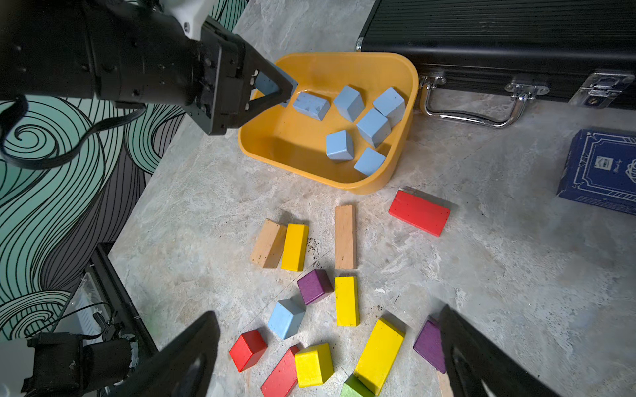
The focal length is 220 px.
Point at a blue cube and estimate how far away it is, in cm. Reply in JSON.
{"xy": [288, 313], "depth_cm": 26.8}
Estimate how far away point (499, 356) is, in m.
0.067
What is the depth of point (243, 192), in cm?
38.6
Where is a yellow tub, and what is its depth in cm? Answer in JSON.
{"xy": [281, 138], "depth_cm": 37.9}
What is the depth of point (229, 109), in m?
0.176
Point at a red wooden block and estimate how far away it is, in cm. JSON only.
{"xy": [422, 214], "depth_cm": 25.0}
